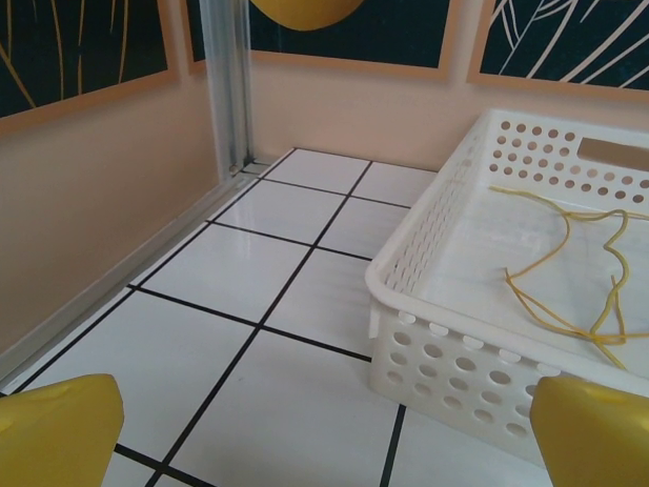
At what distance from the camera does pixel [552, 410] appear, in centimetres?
8.8cm
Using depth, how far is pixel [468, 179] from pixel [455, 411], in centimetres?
24.2cm
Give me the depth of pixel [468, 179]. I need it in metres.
0.388m
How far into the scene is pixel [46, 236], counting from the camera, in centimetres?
30.6cm
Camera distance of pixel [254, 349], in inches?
10.0in
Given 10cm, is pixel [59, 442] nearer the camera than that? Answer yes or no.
yes
